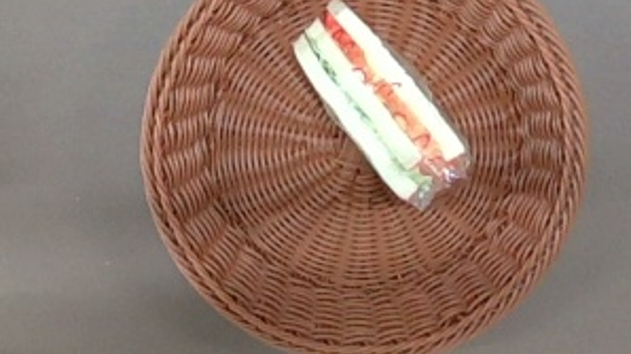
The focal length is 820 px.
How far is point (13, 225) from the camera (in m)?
0.607
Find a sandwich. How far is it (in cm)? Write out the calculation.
Pixel: (382, 100)
Endpoints: (345, 128), (411, 79)
Span in the image = sqrt((411 - 345)^2 + (128 - 79)^2) = 82 px
Real span: about 4.9 cm
Distance = focal length * real span / span in the image = 820 * 4.9 / 82 = 49.0 cm
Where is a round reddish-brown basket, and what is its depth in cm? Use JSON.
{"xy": [236, 225], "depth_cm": 59.1}
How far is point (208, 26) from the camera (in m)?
0.534
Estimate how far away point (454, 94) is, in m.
0.574
